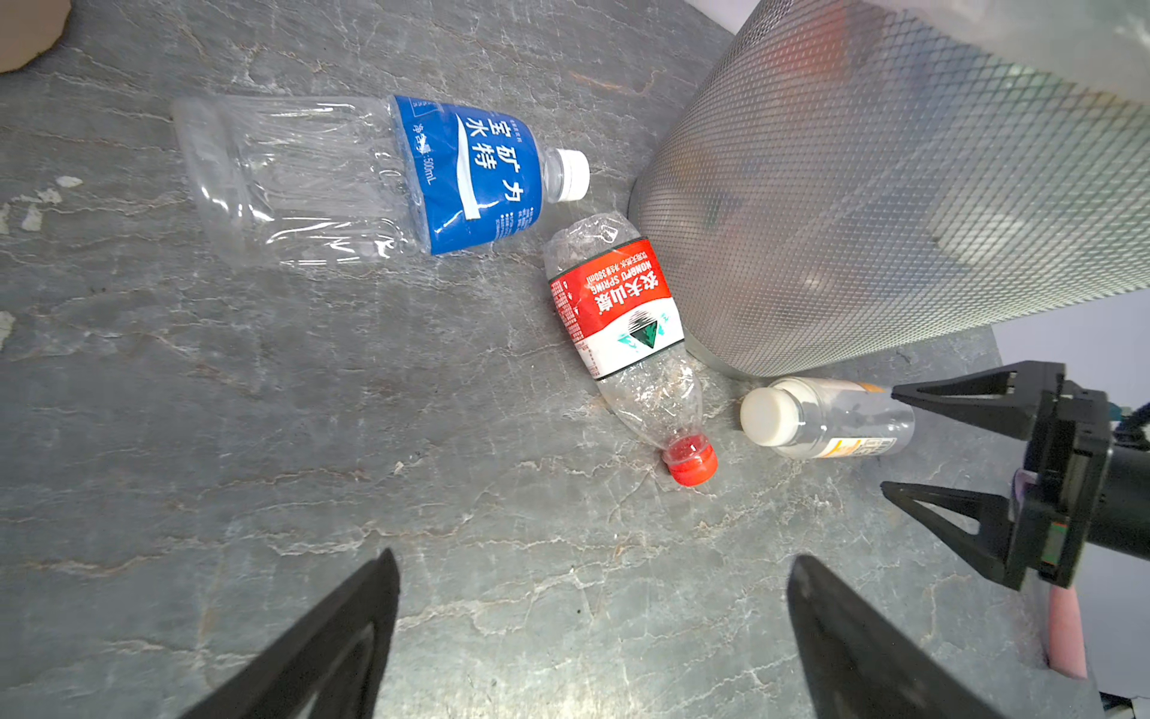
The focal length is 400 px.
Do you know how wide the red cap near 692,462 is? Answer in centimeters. 3.1 centimeters
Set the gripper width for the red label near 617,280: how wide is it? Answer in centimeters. 3.6 centimeters
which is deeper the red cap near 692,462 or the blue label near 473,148 the red cap
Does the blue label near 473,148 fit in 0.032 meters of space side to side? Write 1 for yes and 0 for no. 0
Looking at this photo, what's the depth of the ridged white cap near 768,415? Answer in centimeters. 29.0 centimeters
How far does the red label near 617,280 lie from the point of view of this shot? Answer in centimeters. 24.4 centimeters
